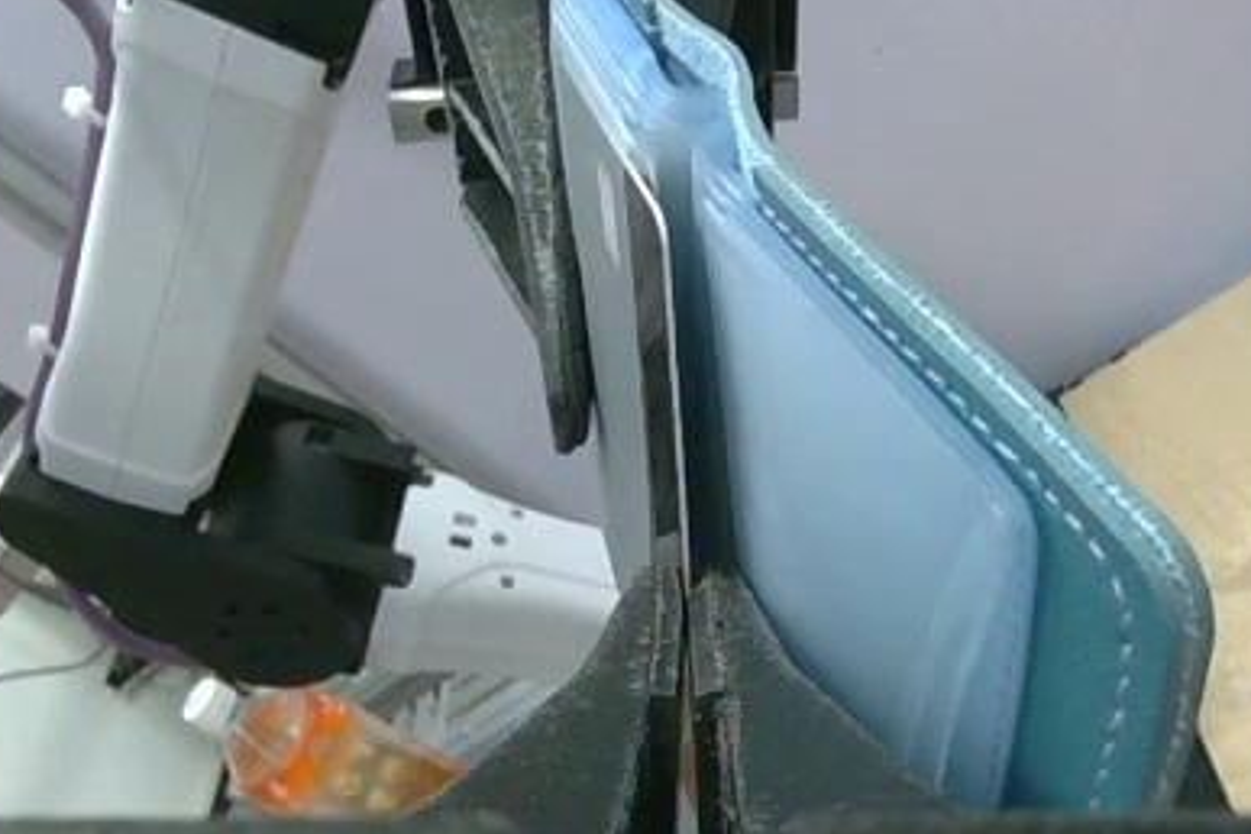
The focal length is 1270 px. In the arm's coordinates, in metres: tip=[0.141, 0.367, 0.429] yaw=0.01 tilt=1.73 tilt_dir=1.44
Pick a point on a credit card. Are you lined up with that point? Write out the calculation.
Credit card: at (657, 350)
Where the gripper would land if lowered vertically: below the picture
Gap right in the picture ~ 0.016 m
Gap up in the picture ~ 0.007 m
Picture right, in the arm's axes = (cos(yaw), sin(yaw)) = (cos(0.01), sin(0.01)) = (1.000, 0.010)
Picture up, in the arm's axes = (-sin(yaw), cos(yaw)) = (-0.010, 1.000)
Move = gap right * picture right + gap up * picture up = 0.016 * (1.000, 0.010) + 0.007 * (-0.010, 1.000) = (0.016, 0.007) m
New position = tip + move = (0.141, 0.367) + (0.016, 0.007) = (0.157, 0.374) m
Distance to move = sqrt(0.016**2 + 0.007**2) = 0.017 m
Lined up (within 0.02 m)? 0.017 < 0.02, so yes
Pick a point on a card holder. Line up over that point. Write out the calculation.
Card holder: at (935, 534)
Where the gripper would land if lowered vertically: below the picture
Gap right in the picture ~ 0.040 m
Gap up in the picture ~ -0.030 m, ignoring height (the point only appears above the landing spot because of the viewpoint)
Picture right, in the arm's axes = (cos(yaw), sin(yaw)) = (cos(0.01), sin(0.01)) = (1.000, 0.010)
Picture up, in the arm's axes = (-sin(yaw), cos(yaw)) = (-0.010, 1.000)
Move = gap right * picture right + gap up * picture up = 0.040 * (1.000, 0.010) + (-0.030) * (-0.010, 1.000) = (0.040, -0.030) m
New position = tip + move = (0.141, 0.367) + (0.040, -0.030) = (0.181, 0.337) m
Distance to move = sqrt(0.040**2 + (-0.030)**2) = 0.050 m
Lined up already (within 0.02 m)? 0.050 >= 0.02, so no
